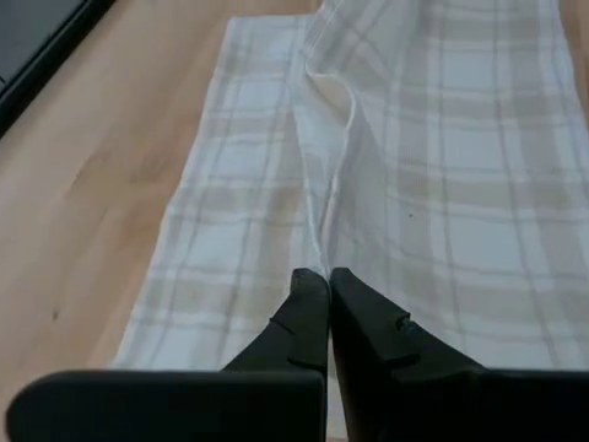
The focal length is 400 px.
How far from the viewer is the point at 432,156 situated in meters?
0.279

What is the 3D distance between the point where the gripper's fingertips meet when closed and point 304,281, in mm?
15

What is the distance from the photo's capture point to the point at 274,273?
254 mm

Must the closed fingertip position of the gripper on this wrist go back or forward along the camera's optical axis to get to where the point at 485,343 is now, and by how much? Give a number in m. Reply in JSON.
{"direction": "forward", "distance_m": 0.100}

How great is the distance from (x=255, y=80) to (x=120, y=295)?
0.711ft

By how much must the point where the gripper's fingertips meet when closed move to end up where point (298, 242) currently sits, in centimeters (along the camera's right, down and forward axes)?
(-0.6, -0.6, 15.2)

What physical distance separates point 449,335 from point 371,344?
0.167 metres

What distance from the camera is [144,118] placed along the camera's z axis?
0.357m

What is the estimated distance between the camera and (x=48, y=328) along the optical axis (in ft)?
0.847

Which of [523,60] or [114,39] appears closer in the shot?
[523,60]

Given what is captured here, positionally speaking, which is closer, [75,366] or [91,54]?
[75,366]

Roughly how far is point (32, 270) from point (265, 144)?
0.197 meters

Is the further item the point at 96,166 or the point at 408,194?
the point at 96,166

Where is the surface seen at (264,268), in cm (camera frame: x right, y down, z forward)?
(-2.0, 3.1, 25.8)

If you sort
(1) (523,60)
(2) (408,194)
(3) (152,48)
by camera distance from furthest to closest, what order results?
(3) (152,48), (1) (523,60), (2) (408,194)

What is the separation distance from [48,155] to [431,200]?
326 mm

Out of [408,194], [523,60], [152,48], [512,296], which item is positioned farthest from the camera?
[152,48]

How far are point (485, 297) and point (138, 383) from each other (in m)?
0.224

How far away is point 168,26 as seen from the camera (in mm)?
434

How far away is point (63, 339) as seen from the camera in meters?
0.252

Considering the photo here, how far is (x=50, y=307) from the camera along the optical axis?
0.872 feet

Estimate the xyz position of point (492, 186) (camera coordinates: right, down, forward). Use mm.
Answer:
(129, -23, 259)

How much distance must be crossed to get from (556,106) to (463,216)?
12.0 centimetres

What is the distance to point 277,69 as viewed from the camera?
0.362 metres

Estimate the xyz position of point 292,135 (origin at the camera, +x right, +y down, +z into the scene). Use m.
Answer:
(-0.002, -0.067, 0.314)

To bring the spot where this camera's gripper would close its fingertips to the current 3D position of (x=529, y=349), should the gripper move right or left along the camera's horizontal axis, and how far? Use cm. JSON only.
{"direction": "right", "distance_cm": 11.3}

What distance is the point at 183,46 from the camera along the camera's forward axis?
16.09 inches
